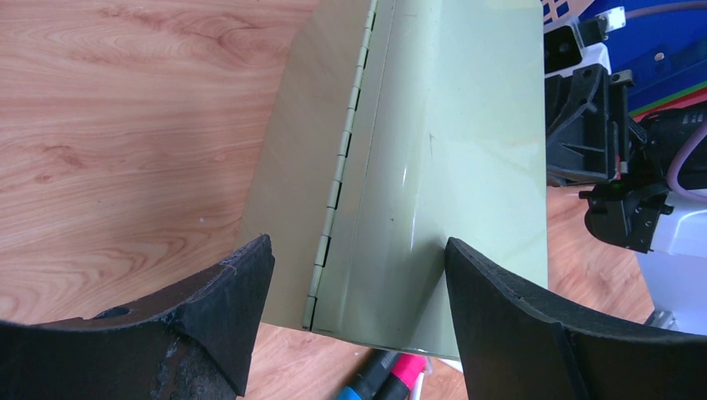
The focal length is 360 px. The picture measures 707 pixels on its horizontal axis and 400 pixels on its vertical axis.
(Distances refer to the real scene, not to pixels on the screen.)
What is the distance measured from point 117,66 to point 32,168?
97 millimetres

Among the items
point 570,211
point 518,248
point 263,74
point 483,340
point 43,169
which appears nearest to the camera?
point 483,340

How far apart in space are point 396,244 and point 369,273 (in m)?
0.015

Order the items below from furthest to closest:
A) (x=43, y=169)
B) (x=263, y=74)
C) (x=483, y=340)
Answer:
(x=263, y=74) > (x=43, y=169) > (x=483, y=340)

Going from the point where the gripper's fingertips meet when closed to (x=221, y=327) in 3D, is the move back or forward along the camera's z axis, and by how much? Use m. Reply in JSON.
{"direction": "back", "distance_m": 0.056}

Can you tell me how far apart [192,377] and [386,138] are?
0.109 meters

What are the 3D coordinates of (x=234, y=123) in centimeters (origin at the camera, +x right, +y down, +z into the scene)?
(-11.1, -7.1, 31.8)

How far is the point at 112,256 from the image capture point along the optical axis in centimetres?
25.0

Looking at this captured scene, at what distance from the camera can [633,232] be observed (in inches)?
14.60

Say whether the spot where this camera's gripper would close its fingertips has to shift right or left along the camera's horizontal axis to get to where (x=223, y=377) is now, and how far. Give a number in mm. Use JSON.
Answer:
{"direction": "left", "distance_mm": 35}

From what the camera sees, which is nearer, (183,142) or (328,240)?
(328,240)

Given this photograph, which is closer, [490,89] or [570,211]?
[490,89]

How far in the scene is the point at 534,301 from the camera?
0.085 meters

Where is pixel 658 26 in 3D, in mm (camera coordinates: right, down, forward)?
(377, -224, 451)

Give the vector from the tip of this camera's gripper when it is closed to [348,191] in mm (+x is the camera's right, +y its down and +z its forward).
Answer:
(-4, -23, 3)

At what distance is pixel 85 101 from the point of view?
260 mm

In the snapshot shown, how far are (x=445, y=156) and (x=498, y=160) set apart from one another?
3.7 cm

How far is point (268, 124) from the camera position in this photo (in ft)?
1.064

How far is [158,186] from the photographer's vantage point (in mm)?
275

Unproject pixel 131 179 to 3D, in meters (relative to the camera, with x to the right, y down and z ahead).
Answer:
(-0.170, -0.018, 0.266)

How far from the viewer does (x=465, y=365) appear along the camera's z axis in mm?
118

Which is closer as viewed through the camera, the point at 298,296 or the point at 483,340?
the point at 483,340

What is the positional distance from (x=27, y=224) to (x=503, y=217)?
28.9 cm

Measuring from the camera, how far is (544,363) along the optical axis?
0.069 m

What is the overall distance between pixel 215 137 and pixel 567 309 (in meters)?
0.294

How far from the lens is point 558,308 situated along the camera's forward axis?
0.080 meters

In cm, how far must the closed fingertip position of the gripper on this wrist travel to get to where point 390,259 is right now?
1.8
